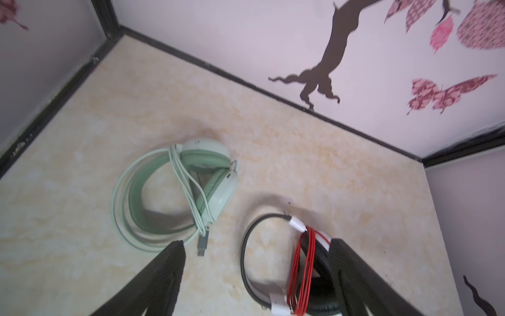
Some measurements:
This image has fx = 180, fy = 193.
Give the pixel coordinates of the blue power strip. No blue power strip in view, so I can't say.
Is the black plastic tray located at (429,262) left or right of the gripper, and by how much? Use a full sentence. I can't find the black plastic tray in this picture.
